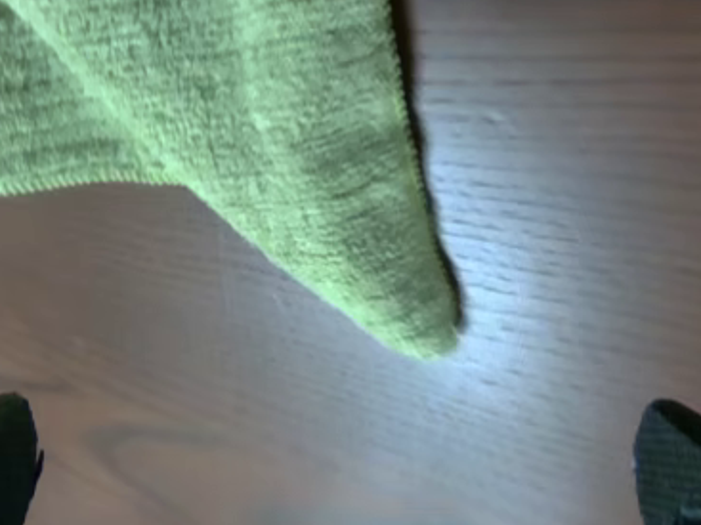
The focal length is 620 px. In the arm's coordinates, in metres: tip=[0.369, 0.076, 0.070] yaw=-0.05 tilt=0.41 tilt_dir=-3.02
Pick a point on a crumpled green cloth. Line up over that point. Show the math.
Crumpled green cloth: pixel (146, 67)
Spot straight below the gripper: (454, 215)
Gap right in the image ~ -0.079 m
Gap up in the image ~ 0.034 m
Image right, in the arm's axes = (cos(yaw), sin(yaw)) = (cos(-0.05), sin(-0.05)) = (0.999, -0.050)
Image up, in the arm's axes = (-sin(yaw), cos(yaw)) = (0.050, 0.999)
Move = gap right * image right + gap up * image up = -0.079 * (0.999, -0.050) + 0.034 * (0.050, 0.999) = (-0.077, 0.038) m
Goal = tip + move = (0.369, 0.076) + (-0.077, 0.038) = (0.292, 0.114) m
Length of the move = sqrt((-0.077)**2 + 0.038**2) = 0.086 m
Lined up before the move (within 0.02 m)? 0.086 >= 0.02, so no
